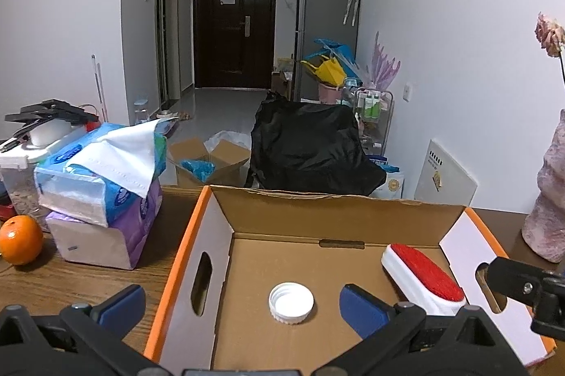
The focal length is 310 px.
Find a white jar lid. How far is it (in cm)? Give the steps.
Position in the image: (291, 299)
Edges: (269, 298), (312, 308)
Apparent span = sqrt((312 - 269)^2 + (308 - 298)^2) = 44 px
Physical span: about 4.0 cm
Distance = focal length * physical span / apparent span = 310 * 4.0 / 44 = 28.2 cm
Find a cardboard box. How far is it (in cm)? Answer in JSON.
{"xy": [248, 241], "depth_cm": 35.5}
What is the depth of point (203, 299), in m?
0.254
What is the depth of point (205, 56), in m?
4.010
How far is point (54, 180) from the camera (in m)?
0.262
